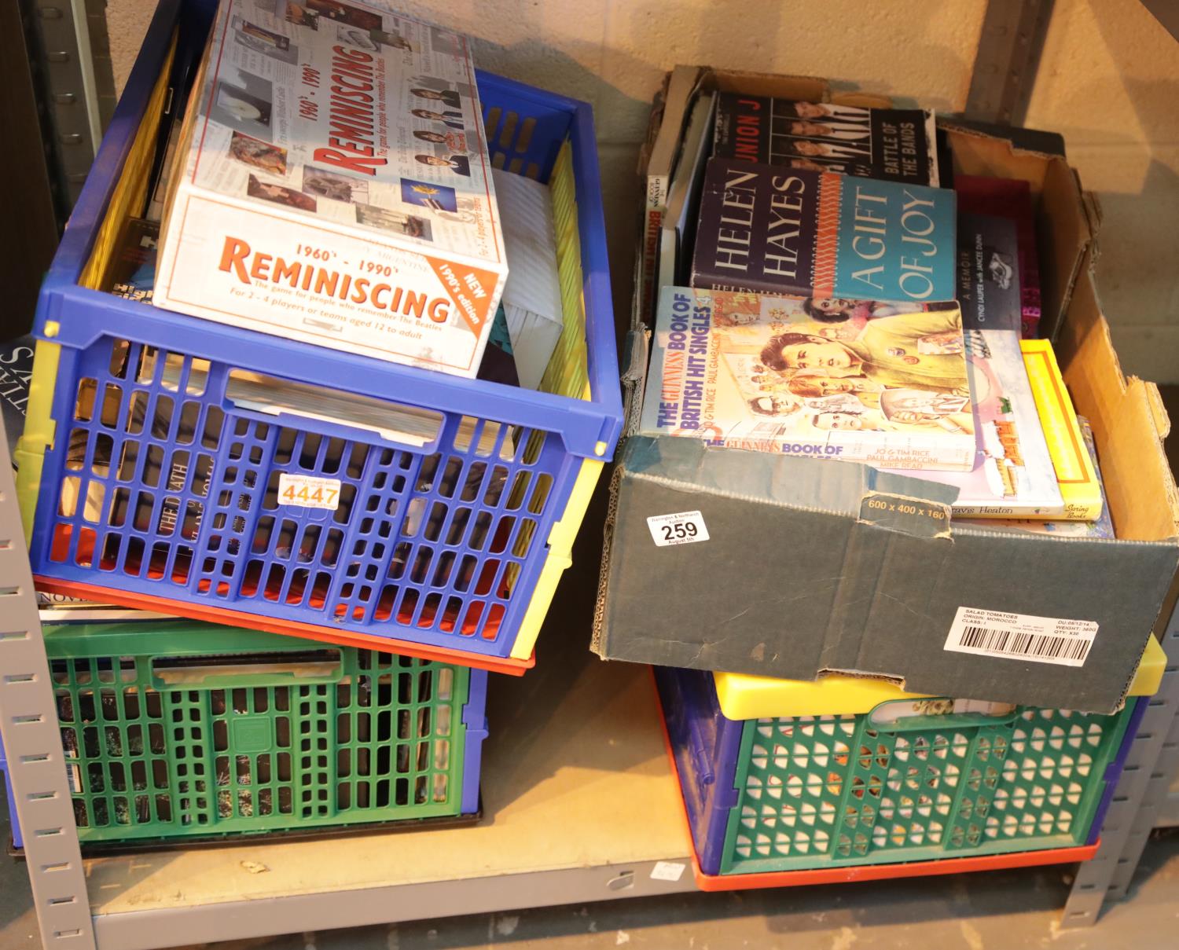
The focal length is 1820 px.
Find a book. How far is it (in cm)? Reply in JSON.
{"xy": [811, 381], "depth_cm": 135.2}
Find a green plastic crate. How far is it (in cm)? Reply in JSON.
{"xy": [886, 778], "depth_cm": 142.3}
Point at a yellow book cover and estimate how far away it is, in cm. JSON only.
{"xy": [1063, 434], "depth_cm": 138.5}
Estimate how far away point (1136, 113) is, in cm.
163.5
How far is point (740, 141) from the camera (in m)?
1.491
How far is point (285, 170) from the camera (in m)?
1.163
